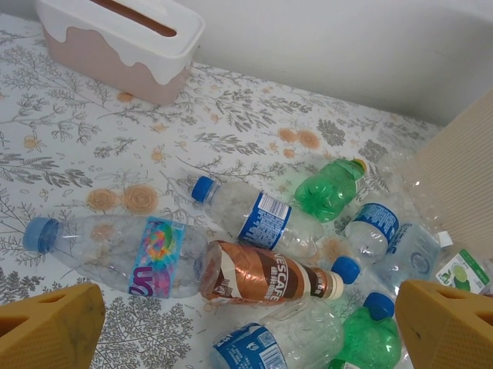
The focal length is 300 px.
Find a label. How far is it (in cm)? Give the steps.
Position in the image: (158, 255)
Edge pixels: (148, 296), (165, 220)
Size in pixels = sqrt((165 - 148)^2 + (296 - 220)^2) = 78 px
True size: about 7.0 cm
Depth = focal length * true size / size in pixels = 300 * 7.0 / 78 = 26.9 cm
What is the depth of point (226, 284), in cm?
27.9
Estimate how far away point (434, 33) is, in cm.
55.1
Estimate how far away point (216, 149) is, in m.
0.431
